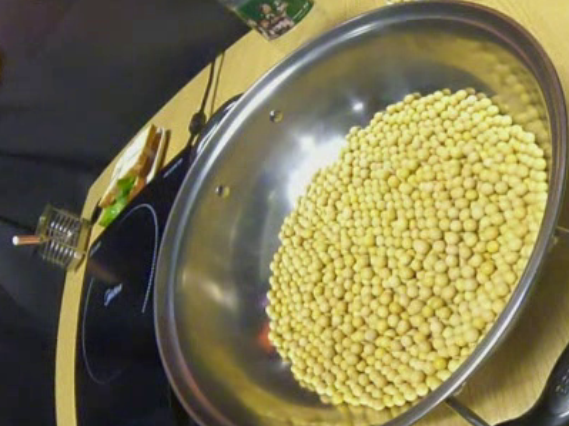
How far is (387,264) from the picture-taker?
0.230 m

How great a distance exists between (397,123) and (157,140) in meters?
0.498

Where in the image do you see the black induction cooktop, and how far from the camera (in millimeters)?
(117, 351), 391 millimeters

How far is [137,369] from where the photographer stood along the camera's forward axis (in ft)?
1.133

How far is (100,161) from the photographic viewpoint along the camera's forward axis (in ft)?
3.331

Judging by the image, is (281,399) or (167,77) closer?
(281,399)

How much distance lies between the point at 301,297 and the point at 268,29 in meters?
0.288

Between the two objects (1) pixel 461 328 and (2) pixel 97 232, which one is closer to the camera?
(1) pixel 461 328

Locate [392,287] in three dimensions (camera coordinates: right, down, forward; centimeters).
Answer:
(5.3, 4.2, 22.0)

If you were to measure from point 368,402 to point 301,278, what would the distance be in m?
0.102

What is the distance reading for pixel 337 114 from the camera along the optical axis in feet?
1.003

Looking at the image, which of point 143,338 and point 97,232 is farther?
point 97,232

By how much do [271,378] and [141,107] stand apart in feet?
2.659

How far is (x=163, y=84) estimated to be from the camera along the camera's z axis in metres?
0.877

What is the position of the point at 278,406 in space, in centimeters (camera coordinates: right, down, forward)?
(-1.0, 11.1, 22.0)

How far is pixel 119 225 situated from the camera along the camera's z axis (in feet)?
1.731

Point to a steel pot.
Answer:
(234,194)

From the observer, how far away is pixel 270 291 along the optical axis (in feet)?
0.977

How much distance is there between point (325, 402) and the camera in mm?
216
